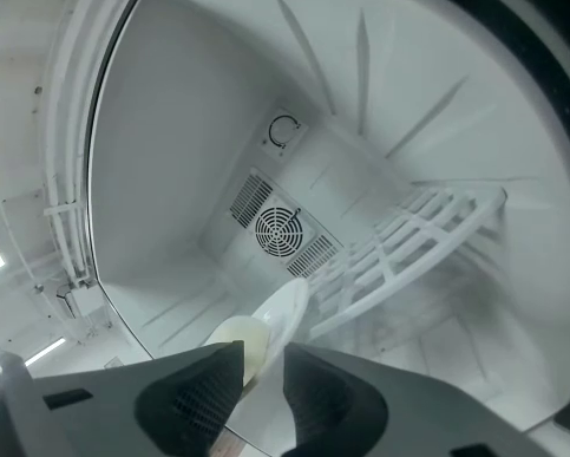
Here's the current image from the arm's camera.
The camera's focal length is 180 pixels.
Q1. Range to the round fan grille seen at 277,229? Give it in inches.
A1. 10.7 in

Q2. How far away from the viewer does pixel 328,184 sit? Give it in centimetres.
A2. 24.2 cm

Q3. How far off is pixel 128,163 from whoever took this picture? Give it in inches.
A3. 5.4 in

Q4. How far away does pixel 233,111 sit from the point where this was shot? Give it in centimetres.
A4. 20.0 cm

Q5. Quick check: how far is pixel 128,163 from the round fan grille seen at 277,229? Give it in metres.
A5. 0.210 m

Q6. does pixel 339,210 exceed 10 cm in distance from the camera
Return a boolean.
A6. true

